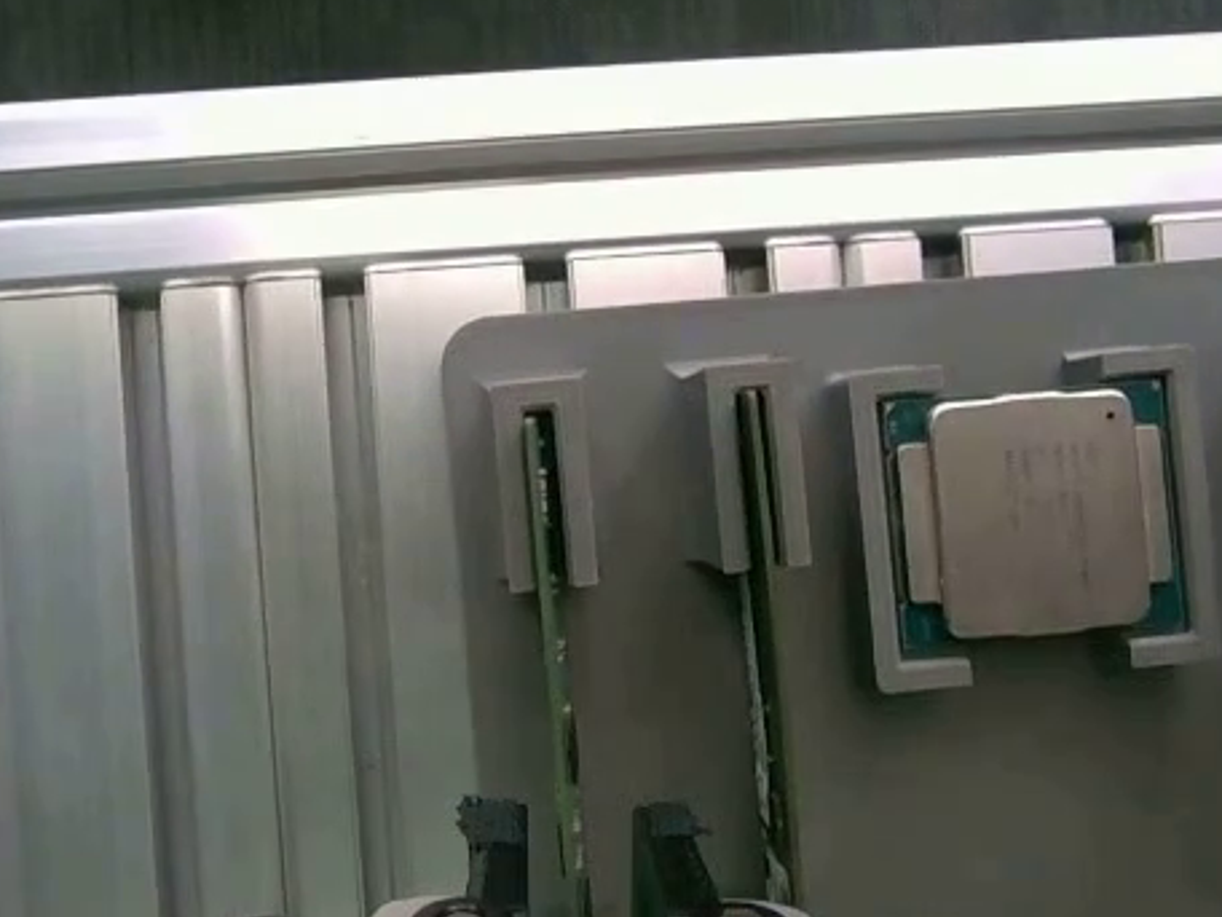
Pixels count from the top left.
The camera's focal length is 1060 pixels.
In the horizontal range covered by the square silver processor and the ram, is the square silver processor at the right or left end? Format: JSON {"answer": "right"}
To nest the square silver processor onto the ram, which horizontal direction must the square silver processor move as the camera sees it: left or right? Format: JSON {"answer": "left"}
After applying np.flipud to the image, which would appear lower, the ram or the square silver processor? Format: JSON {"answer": "the square silver processor"}
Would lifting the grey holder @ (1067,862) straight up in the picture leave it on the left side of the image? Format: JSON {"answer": "no"}
